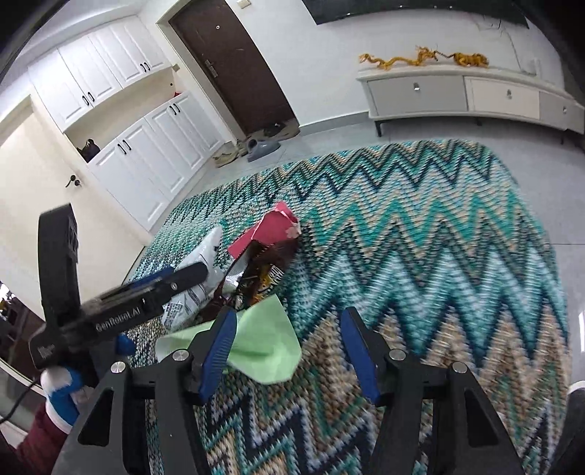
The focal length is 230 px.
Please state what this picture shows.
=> The picture shows a black gripper positioned over a zigzag-patterned fabric on which several crumpled, wrapper-like items lie.
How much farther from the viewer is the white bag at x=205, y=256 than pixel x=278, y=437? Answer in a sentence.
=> It's 8.2 centimetres deeper.
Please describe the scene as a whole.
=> An indoor room is viewed at a tilt, with a large teal, brown and white zigzag fabric occupying much of the view and a small pile of green, brown, red and silvery items resting on it. A black gripper extends in from the bottom of the image, and part of a person's arm in a dark red sleeve is visible at the lower left. White cabinets, a brown door with footwear near it, and a low white console stand in the background.
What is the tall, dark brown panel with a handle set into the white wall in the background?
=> A door.
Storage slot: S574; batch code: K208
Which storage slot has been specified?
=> The specified storage slot is S574.
